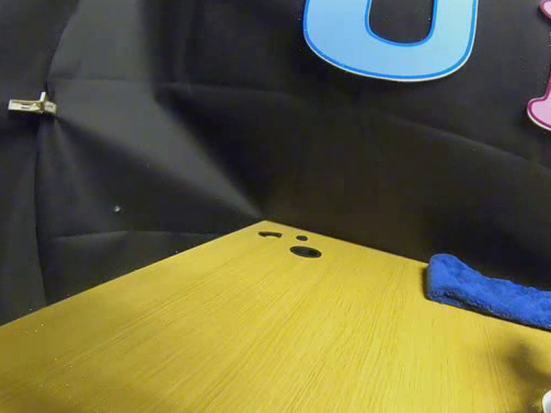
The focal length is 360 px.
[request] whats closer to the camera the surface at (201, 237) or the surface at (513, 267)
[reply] surface at (513, 267)
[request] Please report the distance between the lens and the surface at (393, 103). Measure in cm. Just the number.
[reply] 55.0
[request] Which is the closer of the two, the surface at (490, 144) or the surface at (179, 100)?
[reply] surface at (490, 144)
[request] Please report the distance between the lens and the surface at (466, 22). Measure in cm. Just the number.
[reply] 45.3
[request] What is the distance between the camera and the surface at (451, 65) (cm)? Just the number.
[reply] 48.6
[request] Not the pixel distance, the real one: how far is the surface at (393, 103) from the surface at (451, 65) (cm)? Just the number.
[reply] 13.0
